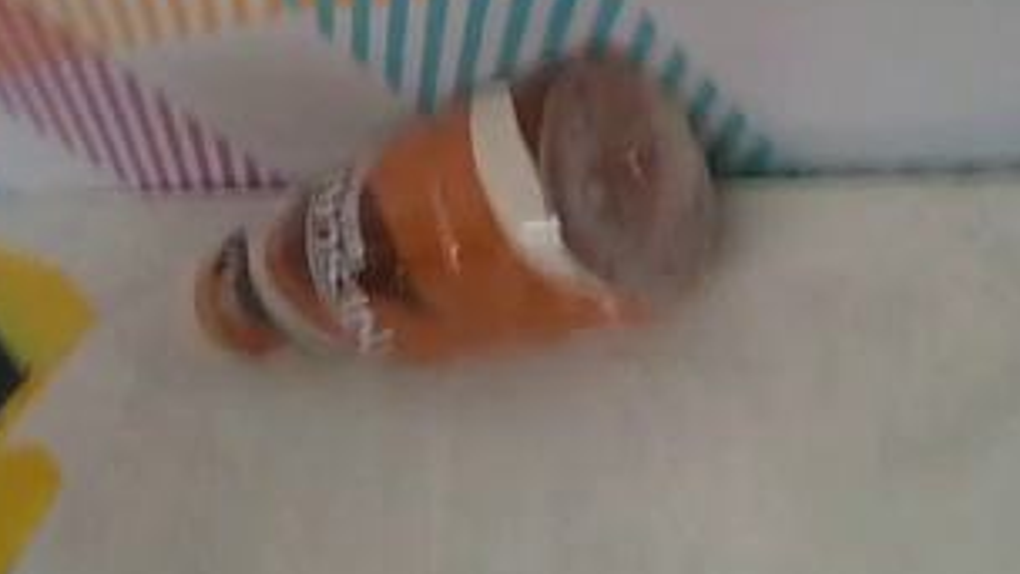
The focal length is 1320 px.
In reality, the bottle is 0.050 m wide.
Judging by eye, the bottle is 0.255 m from the camera.
